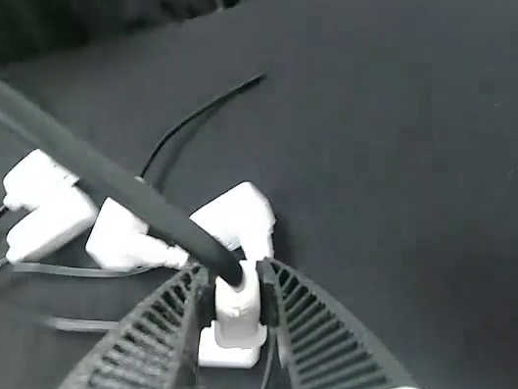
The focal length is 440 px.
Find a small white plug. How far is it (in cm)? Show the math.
Location: (65, 215)
Opposite edges: (11, 262), (86, 196)
Apparent size = sqrt((86 - 11)^2 + (262 - 196)^2) = 100 px
Physical size ≈ 6.1 cm
Distance from the camera = focal length * physical size / apparent size = 440 * 6.1 / 100 = 26.8 cm
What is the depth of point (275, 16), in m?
0.367
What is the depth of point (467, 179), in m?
0.256
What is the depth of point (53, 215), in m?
0.279
